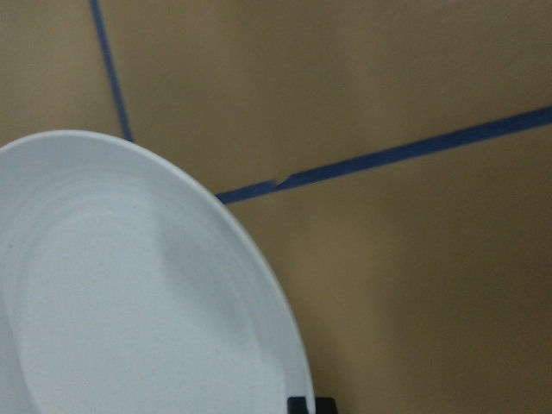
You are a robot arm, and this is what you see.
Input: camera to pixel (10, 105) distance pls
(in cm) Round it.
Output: ~41 cm
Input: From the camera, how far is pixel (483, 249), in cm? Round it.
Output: ~24 cm
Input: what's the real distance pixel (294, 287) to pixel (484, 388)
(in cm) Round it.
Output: ~14 cm
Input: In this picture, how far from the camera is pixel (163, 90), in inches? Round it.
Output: ~13 in
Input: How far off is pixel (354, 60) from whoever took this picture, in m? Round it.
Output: ~0.26 m
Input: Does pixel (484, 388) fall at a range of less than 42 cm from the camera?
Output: Yep
